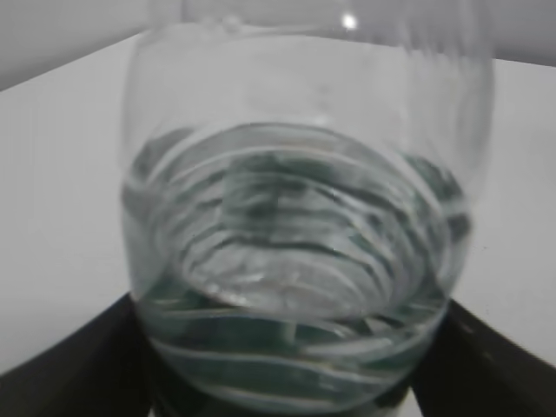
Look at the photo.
what is distance of the point at (120, 32) to the camera
No need to be exact. Tell me briefly.
About 483 mm.

Compute the norm of the vector from the point at (486, 373) to the point at (53, 281). No need to be exact. Tell me briefly.
Looks like 167 mm.

Check whether the distance from the camera to the point at (500, 146) is below 100 mm.
No

Tell me which of the point at (484, 384) and the point at (53, 281) is more distant from the lens. Tell me briefly.
That would be the point at (53, 281).

Which is the more faraway one, the point at (87, 44) or the point at (486, 373)? Tell me briefly.
My answer is the point at (87, 44).

how far away is the point at (104, 211) from the camera in this shot
No need to be exact. Tell me briefly.
Looks like 221 mm.

